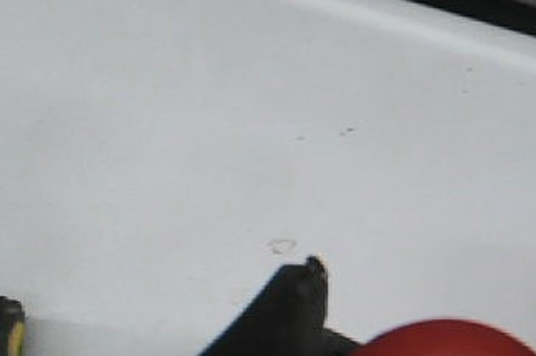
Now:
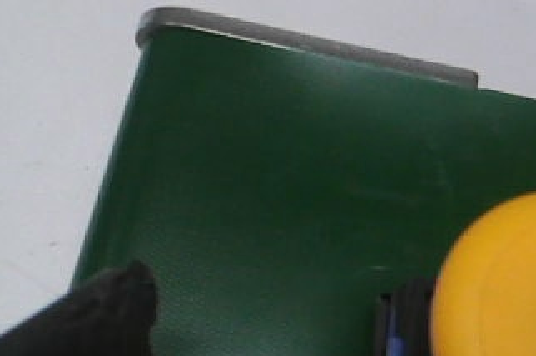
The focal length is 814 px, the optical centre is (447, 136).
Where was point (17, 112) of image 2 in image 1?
out of view
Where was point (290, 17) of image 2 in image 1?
[480, 313]
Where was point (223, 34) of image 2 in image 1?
out of view
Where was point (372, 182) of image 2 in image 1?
out of view
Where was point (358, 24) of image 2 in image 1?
[535, 315]
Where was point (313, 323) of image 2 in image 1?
out of view
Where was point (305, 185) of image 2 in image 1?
out of view
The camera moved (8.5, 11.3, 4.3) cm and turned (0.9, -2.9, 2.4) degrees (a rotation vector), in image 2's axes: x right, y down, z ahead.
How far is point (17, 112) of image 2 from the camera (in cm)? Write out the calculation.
Same point in image 1: out of view, so can't triangulate
Depth by eye: about 24.1 cm
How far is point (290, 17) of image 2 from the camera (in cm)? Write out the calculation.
Same point in image 1: (480, 313)
Lens distortion: small
Corrected for the turn = (480, 313) rotated by (-0.9, 2.9, -2.4) degrees = (529, 325)
Disparity in y = 325 - 17 = 308 px
Pixels from centre = 325 - 136 = 189 px
Depth = (focal length * move down - pixels from centre * move ahead) / disparity = (814 * 11.3 - 189 * 4.3) / 308 = (9198.2 - 812.7) / 308 = 8385.5 / 308 = 27.2 cm
